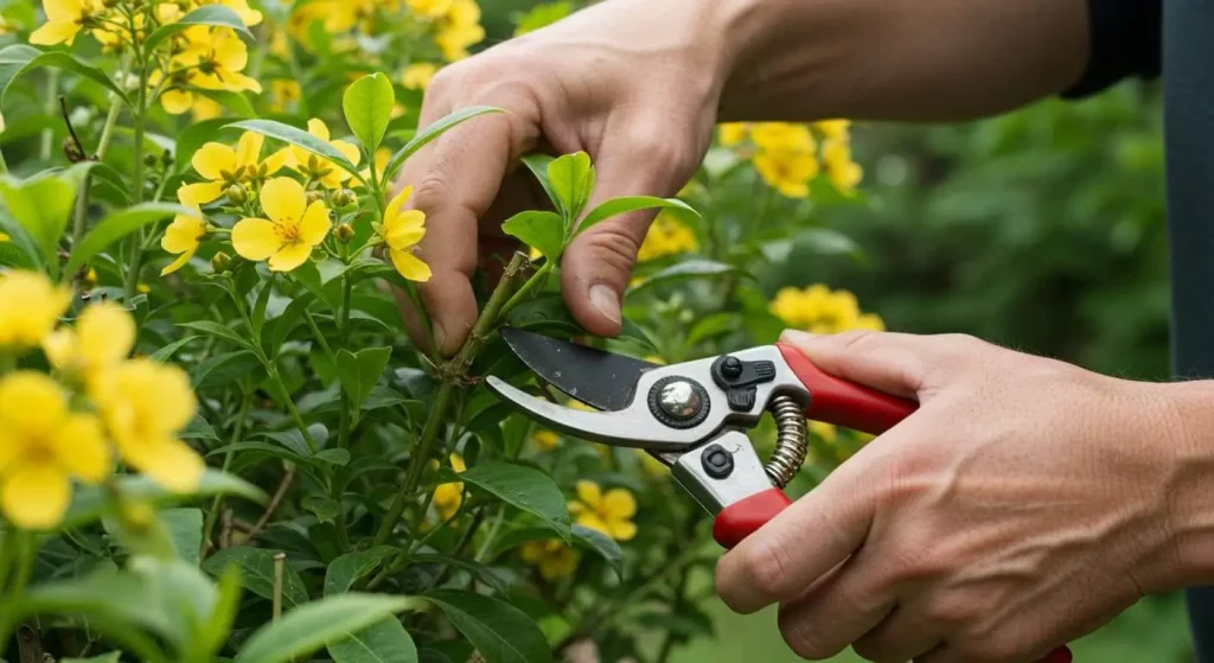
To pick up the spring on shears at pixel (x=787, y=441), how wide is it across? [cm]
1.1 cm
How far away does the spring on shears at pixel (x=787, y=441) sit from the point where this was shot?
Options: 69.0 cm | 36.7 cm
69.0 cm
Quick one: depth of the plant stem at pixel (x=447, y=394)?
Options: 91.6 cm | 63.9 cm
63.9 cm
